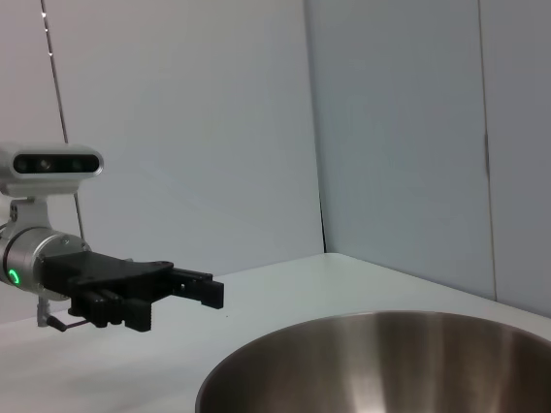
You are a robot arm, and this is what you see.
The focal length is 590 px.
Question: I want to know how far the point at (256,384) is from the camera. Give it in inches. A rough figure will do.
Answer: about 16 inches

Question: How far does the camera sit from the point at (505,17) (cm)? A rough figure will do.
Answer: about 63 centimetres

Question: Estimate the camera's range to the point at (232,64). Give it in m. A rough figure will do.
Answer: about 0.93 metres

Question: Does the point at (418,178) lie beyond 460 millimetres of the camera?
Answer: yep

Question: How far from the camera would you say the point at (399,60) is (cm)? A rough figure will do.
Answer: about 79 centimetres

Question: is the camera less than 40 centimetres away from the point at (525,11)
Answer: nope

